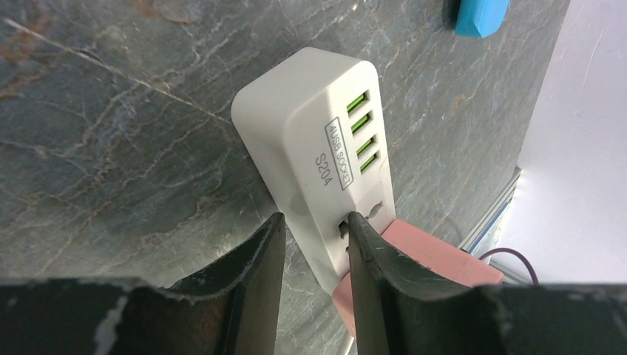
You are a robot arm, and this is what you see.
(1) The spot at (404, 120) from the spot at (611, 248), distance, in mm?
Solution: 576mm.
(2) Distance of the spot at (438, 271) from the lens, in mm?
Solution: 150mm.
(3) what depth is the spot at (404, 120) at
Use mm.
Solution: 211mm.
